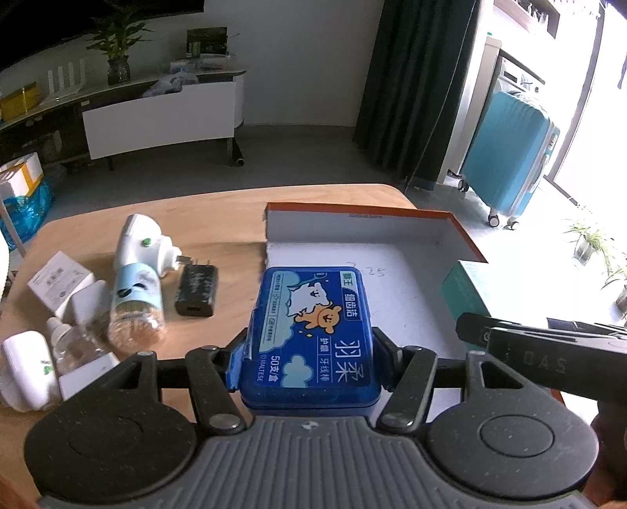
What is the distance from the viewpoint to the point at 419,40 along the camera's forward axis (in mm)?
842

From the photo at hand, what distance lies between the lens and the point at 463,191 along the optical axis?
1357mm

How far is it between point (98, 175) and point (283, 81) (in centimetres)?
97.3

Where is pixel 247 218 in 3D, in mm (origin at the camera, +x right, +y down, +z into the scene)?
(-78, -62, 339)

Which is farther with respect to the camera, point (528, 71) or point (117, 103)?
point (528, 71)

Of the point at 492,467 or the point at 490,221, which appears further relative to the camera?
the point at 490,221

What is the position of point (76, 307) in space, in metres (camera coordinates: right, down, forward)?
(-0.202, 0.031, 0.189)

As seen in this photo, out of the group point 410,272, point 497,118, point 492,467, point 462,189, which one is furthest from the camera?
point 462,189

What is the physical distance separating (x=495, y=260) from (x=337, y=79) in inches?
44.72

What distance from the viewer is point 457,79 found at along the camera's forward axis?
850 mm

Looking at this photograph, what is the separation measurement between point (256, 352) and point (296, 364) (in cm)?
1.8

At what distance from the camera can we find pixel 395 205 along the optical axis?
1.348 feet

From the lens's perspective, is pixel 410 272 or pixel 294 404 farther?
pixel 410 272

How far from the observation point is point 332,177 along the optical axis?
118.6 centimetres

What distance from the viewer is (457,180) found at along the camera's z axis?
1.412m

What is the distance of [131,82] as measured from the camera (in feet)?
2.538

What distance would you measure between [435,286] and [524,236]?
130.8 cm

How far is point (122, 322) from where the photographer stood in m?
0.181

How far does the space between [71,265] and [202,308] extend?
15.3cm

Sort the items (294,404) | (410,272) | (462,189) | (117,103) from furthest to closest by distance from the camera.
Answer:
(462,189) → (117,103) → (410,272) → (294,404)

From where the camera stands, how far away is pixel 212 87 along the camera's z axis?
2.657ft

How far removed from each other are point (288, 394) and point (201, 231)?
0.254 metres

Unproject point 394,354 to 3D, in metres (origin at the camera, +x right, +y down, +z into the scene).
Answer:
(0.031, 0.031, 0.107)
